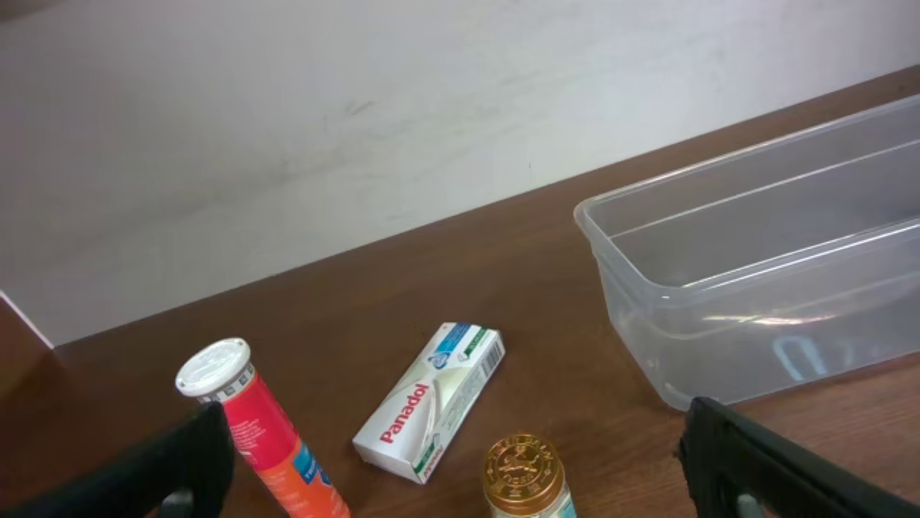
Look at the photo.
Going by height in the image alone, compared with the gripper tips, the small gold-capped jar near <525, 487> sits lower.
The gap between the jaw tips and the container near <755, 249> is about 34.9 centimetres.
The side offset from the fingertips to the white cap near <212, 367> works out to 10.8 centimetres to the left.
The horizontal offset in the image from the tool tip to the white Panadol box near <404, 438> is 3.5 centimetres to the left.
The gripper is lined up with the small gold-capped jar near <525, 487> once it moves 2.9 centimetres to the right and 11.0 centimetres down.
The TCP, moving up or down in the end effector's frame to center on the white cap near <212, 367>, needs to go 5.9 centimetres down.
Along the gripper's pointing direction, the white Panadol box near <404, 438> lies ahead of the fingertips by 13.9 centimetres.
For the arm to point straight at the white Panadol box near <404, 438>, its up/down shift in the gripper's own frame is 15.3 centimetres down.
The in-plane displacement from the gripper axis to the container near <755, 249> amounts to 22.6 centimetres to the right and 7.8 centimetres down.
